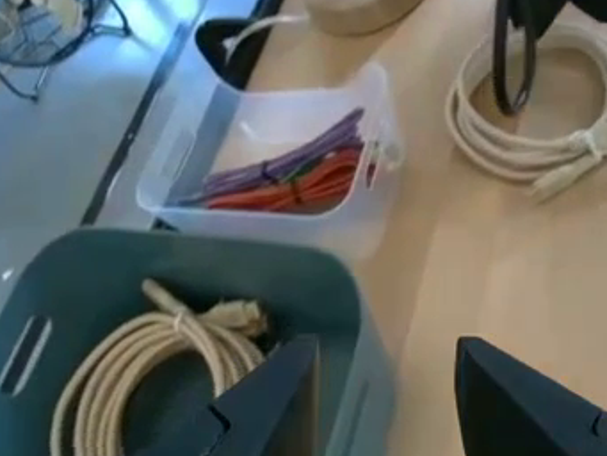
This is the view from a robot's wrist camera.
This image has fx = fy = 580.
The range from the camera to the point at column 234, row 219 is 43 centimeters.
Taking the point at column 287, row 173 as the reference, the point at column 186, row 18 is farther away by 197 centimeters.
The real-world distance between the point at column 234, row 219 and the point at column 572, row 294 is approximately 24 centimeters.
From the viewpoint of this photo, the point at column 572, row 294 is 37 centimeters away.
